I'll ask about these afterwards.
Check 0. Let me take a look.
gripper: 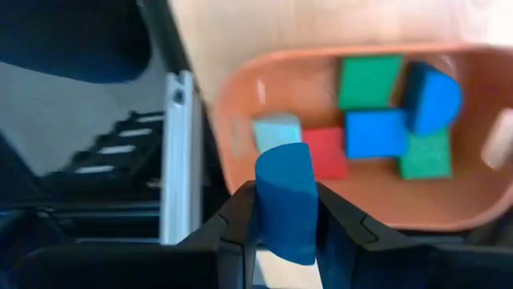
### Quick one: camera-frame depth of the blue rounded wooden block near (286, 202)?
8.2 cm.

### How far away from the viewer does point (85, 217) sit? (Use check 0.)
28.9 cm.

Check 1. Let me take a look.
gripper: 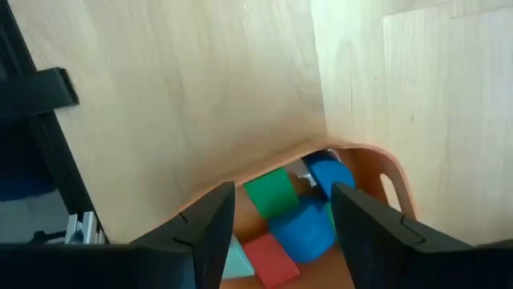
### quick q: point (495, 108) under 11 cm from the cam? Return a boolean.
False

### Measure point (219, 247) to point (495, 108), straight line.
23.3 cm.

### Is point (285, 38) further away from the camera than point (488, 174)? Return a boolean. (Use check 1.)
False

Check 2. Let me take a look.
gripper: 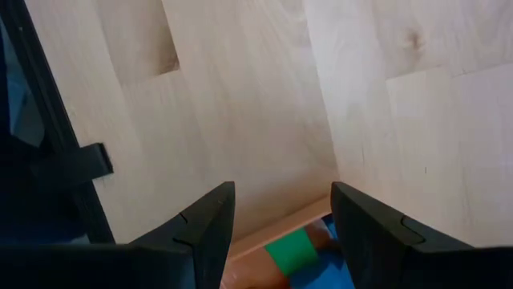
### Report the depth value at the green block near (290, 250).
18.2 cm.

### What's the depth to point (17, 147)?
19.8 cm.

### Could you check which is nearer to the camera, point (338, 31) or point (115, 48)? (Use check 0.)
Point (338, 31).

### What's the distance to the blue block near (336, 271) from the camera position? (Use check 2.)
17.1 cm.

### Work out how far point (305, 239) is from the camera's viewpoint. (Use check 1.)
17.1 cm.

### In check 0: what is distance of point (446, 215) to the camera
15.8 cm.

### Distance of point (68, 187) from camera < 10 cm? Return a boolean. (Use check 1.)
False

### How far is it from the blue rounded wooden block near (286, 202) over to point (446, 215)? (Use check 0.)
13.3 cm.

